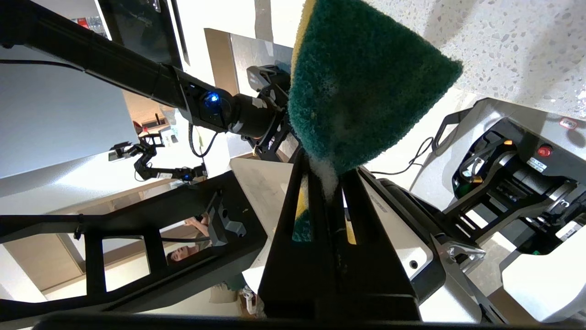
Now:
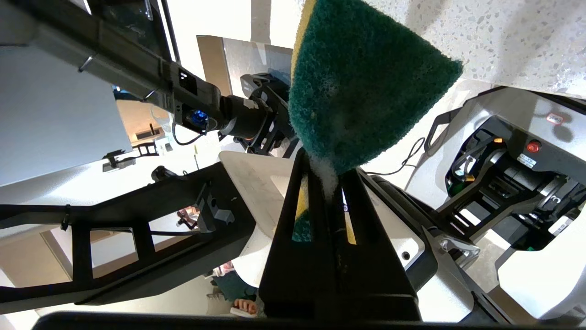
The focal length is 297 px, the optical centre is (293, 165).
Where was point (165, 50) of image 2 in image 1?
[171, 39]
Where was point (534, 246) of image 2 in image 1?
[540, 250]
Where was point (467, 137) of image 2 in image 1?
[476, 138]
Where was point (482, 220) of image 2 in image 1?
[489, 223]
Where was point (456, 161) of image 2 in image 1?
[464, 162]
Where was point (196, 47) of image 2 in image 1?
[203, 38]
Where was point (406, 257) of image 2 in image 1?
[414, 266]
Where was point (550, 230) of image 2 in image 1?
[557, 234]
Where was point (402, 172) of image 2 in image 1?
[409, 171]
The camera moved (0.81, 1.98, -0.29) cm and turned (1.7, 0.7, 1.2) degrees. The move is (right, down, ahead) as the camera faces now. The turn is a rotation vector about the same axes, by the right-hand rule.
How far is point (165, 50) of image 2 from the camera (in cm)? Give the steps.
Match in image 1: (171, 39)
Lens distortion: small
With the camera's turn undone = (171, 39) rotated by (-1.7, -0.7, -1.2) degrees = (166, 51)
Shift in x = 166 − 165 = 1 px, too small to triangulate
Depth ≈ 131.0 cm
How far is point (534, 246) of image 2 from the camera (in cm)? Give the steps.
Match in image 1: (540, 250)
Lens distortion: small
With the camera's turn undone = (540, 250) rotated by (-1.7, -0.7, -1.2) degrees = (538, 254)
Shift in y = 254 − 246 = 8 px, too small to triangulate
Depth ≈ 83.6 cm
